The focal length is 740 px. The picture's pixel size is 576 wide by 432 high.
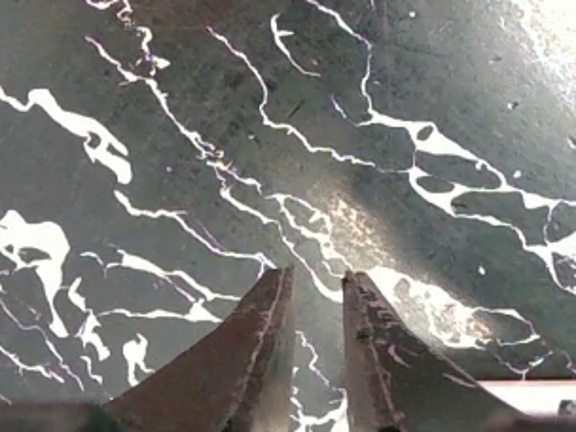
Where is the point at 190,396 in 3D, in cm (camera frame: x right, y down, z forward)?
(-1.1, 2.0, 8.4)

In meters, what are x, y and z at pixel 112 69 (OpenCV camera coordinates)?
(-0.068, -0.057, 0.290)

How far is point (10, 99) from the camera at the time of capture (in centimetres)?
30.0

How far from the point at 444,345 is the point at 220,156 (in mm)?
115

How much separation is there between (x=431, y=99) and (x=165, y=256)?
123mm

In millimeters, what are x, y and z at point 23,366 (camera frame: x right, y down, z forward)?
(-113, 65, 325)

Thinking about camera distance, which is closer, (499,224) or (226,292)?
(499,224)

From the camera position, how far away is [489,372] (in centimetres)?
29.0

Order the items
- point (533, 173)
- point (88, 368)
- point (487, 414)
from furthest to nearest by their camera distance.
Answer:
point (88, 368) → point (533, 173) → point (487, 414)

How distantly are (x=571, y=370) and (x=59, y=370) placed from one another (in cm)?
21.2

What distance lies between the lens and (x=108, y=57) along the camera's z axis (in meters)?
0.289

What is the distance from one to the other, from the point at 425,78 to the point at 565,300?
100 mm

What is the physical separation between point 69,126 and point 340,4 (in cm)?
11.8

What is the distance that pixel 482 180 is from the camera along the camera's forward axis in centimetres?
27.4

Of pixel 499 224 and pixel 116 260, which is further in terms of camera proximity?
pixel 116 260

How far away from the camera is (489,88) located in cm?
26.6

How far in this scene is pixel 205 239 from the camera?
0.298m

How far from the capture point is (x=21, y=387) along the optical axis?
32.7 centimetres

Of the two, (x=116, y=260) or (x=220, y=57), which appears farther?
(x=116, y=260)

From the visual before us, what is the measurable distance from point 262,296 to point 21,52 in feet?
0.692

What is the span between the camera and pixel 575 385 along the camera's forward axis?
0.925ft

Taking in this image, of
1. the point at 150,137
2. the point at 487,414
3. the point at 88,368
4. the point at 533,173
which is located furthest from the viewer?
the point at 88,368

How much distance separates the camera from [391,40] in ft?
0.882
